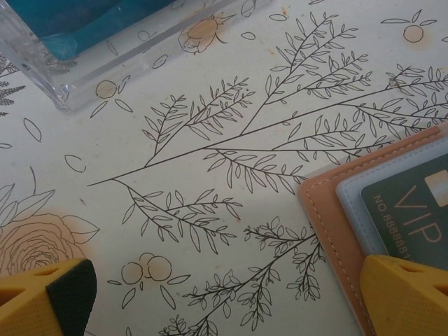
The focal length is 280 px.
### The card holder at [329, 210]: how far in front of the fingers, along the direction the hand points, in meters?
Approx. 0.017 meters.

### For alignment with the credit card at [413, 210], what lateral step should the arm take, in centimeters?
6.4 centimeters to the right to line up with the credit card at [413, 210].

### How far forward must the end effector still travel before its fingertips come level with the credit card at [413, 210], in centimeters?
It's 1.0 centimeters.

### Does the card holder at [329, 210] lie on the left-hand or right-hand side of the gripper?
It's right for the card holder at [329, 210].

